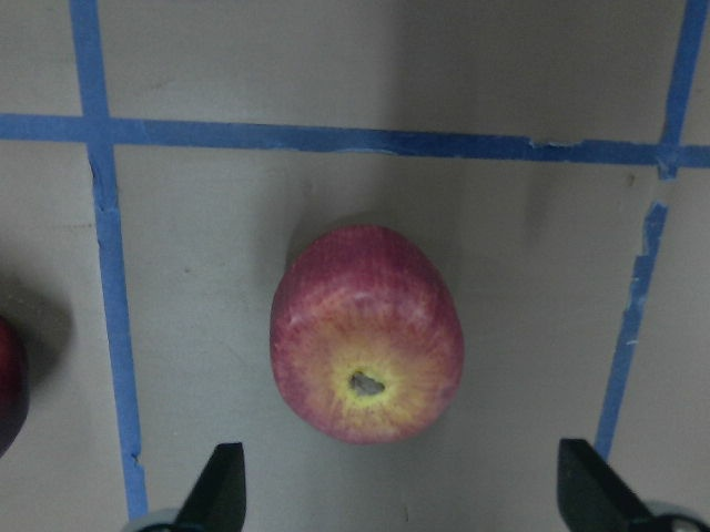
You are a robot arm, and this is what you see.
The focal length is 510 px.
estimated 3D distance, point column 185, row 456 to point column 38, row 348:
3.3 inches
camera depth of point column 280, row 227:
8.6 inches
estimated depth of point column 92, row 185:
8.1 inches
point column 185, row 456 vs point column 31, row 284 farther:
Point column 185, row 456
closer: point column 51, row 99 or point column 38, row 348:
Point column 51, row 99
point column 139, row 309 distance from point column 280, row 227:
2.8 inches
